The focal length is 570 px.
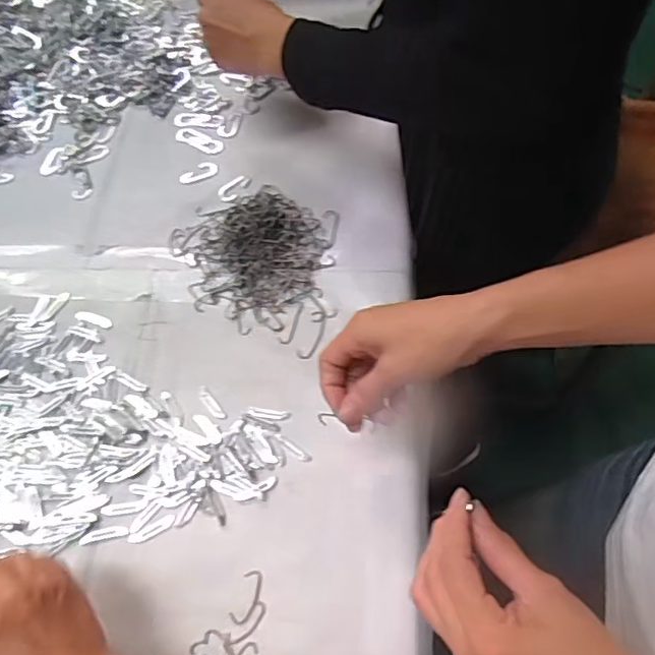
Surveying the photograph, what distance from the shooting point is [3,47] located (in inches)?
26.70

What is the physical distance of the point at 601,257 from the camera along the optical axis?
1.095ft

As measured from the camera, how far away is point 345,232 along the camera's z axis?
1.834 feet

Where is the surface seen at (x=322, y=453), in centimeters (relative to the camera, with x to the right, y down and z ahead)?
(-0.4, 10.2, 46.3)

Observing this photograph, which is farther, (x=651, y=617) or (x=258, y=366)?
(x=258, y=366)

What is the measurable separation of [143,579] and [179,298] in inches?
9.48

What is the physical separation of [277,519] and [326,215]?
0.290 metres

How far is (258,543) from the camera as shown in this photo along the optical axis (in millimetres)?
434

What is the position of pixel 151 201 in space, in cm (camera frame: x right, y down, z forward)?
(-18.2, -12.9, 59.6)

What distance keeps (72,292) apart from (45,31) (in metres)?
0.366

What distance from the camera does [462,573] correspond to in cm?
29.3

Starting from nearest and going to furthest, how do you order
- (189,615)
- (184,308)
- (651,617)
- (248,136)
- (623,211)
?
(651,617) < (189,615) < (184,308) < (248,136) < (623,211)

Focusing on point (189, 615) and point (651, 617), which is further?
point (189, 615)

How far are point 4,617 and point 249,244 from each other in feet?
1.120

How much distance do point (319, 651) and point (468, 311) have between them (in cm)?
26.0

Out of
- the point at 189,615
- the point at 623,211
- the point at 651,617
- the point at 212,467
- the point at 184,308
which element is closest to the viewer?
the point at 651,617

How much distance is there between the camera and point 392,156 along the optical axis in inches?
23.25

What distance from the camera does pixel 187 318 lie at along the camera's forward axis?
0.530 metres

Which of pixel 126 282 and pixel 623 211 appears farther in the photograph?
pixel 623 211

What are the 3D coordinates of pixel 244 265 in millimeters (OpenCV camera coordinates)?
(-78, -58, 540)

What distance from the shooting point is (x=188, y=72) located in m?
0.662

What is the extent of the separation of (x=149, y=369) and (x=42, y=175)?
270 millimetres

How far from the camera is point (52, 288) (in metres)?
0.548
